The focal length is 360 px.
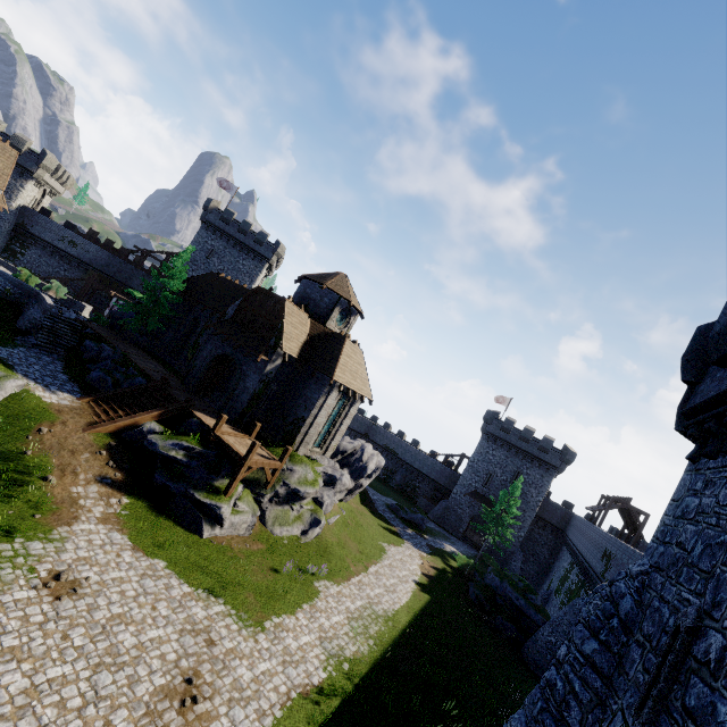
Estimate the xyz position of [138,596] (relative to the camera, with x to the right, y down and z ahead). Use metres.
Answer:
(-7.90, 8.18, 12.73)

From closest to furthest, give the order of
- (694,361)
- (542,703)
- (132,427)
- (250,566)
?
(542,703) → (694,361) → (250,566) → (132,427)

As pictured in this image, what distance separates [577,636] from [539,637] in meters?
21.3

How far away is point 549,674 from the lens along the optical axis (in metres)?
8.80

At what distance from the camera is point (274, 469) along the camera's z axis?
21.7m

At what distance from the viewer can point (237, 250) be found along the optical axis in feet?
166

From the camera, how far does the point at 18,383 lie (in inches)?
701

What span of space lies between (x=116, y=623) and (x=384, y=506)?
1257 inches

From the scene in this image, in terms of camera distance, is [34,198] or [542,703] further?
[34,198]

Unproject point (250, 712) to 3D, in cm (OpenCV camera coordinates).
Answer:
(-343, 1061, 1104)

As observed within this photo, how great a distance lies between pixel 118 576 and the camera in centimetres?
1310

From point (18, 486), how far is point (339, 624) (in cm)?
1490

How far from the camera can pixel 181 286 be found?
32188 mm

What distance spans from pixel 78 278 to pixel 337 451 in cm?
4023

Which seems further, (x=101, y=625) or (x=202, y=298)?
(x=202, y=298)

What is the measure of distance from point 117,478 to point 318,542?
1238cm

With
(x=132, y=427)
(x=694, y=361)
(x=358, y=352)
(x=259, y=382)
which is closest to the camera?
(x=694, y=361)

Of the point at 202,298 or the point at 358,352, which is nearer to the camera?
the point at 358,352

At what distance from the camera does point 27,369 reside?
2019 cm

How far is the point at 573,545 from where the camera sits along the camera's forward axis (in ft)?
118

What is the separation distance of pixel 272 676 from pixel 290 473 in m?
11.1

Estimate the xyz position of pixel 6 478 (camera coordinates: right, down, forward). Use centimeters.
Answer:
(-1407, 454, 1431)

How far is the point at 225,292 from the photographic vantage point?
33344 millimetres
